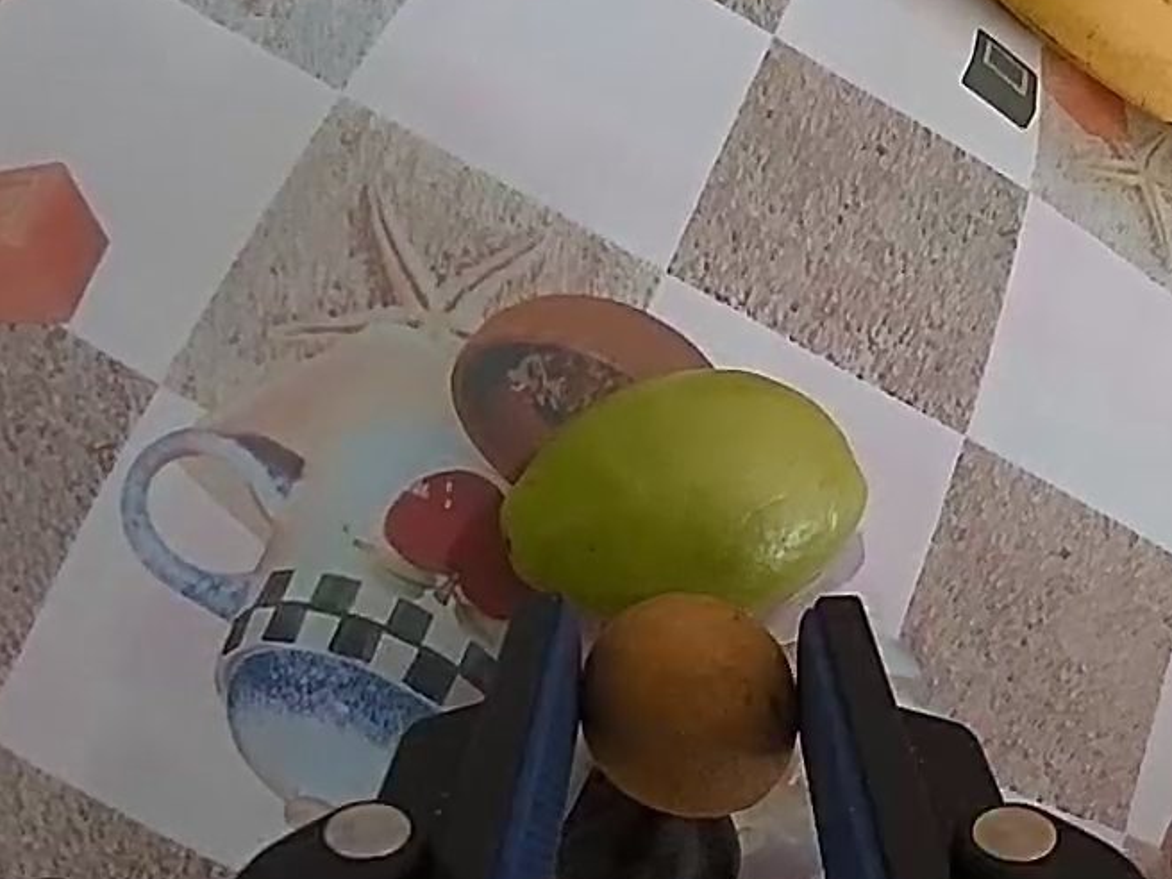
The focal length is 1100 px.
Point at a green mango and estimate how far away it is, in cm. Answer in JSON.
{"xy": [720, 483], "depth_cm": 15.2}
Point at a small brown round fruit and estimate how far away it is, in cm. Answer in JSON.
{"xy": [690, 685], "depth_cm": 11.5}
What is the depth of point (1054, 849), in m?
0.074
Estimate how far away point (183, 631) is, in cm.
14.9
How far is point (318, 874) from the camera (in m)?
0.072
